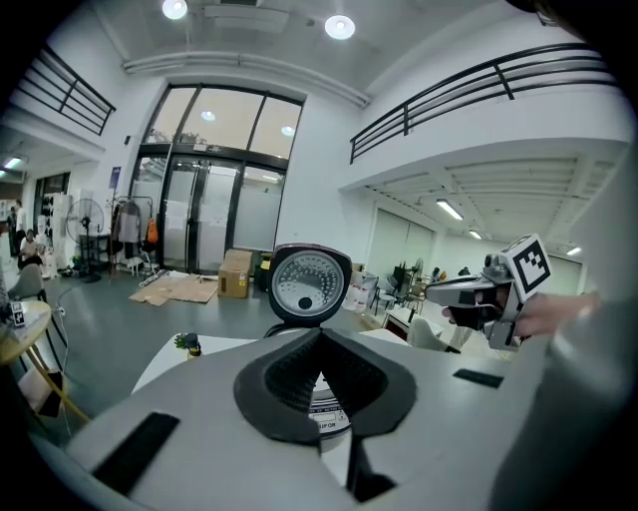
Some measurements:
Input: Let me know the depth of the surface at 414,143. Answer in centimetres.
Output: 145.1
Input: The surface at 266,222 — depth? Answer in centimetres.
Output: 303.7
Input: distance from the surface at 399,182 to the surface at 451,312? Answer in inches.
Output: 125.1
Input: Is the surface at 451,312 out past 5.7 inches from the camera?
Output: Yes
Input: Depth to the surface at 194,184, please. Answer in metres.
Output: 2.324
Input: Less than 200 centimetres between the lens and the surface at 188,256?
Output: No
